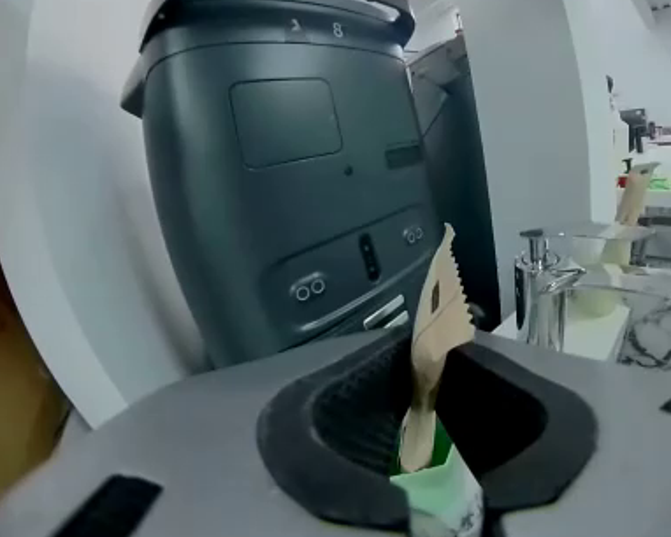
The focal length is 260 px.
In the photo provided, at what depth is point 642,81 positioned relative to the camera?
5.262 ft

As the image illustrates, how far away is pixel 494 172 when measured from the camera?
1.652 ft

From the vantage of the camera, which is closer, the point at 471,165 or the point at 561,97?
the point at 561,97

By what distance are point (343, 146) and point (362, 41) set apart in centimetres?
21.1

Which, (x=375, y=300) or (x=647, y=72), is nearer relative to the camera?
(x=375, y=300)

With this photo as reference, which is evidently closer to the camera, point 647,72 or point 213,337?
point 213,337

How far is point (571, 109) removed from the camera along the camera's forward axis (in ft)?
0.901

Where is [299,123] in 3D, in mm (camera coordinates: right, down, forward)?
(-66, -217, 379)

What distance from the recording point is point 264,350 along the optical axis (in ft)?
1.464

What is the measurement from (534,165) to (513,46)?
25.8cm

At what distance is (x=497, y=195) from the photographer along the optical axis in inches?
20.55

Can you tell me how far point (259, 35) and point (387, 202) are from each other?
0.361 m

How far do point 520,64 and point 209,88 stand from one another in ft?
1.813

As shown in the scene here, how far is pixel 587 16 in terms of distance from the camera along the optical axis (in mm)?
186

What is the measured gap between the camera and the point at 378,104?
0.427 meters

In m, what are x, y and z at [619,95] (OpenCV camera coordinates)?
(4.609, -2.680, 2.084)

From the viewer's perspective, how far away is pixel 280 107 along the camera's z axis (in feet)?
1.185

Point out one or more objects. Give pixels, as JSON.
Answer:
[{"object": "green cup", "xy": [436, 508]}]
